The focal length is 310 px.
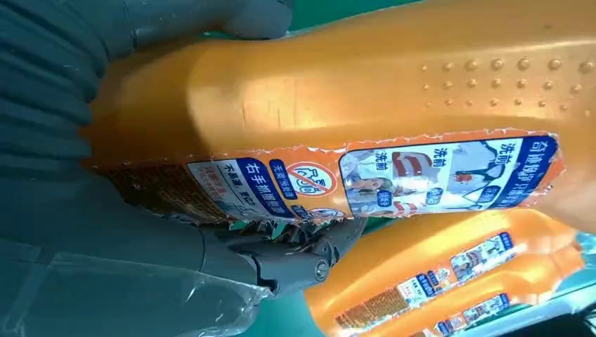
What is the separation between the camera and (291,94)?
3.37 inches
